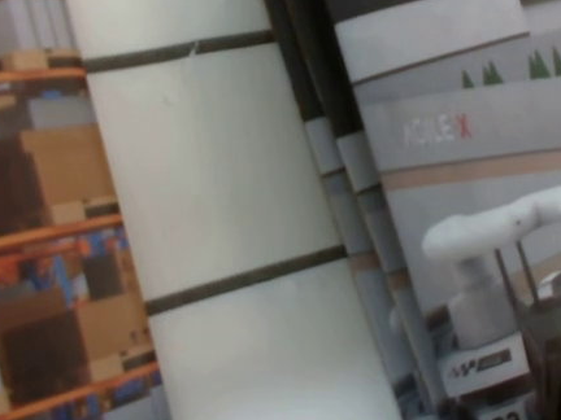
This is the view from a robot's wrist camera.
What's the z-distance of pixel (453, 121) from the camera? Around 15.2 centimeters
How far does the camera sit from pixel (360, 143)? Around 15.0 centimeters
How far away does pixel (37, 166) sit from the point where this was shot? Around 13.8 centimeters
How far is pixel (360, 143) from pixel (453, 121)? Around 1.9 centimeters
Give me the depth of pixel (487, 211). Around 14.9 centimeters
Looking at this photo, what's the depth of pixel (440, 117)? Around 15.1 centimeters
